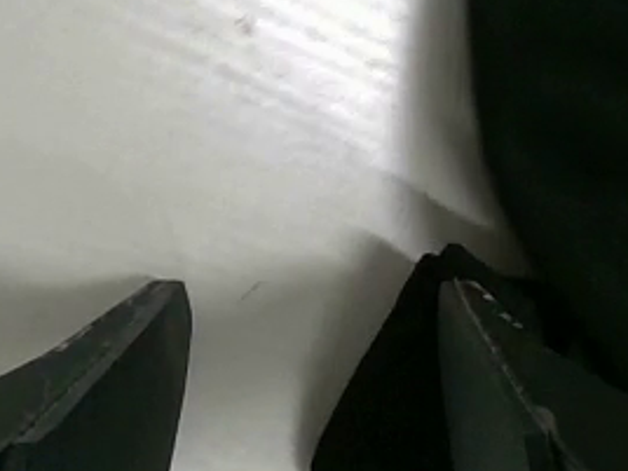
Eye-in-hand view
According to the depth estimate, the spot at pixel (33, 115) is 14.4cm from the camera.
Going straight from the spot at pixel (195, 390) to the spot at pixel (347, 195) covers 4.3cm.
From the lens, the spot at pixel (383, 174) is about 16.6cm away.
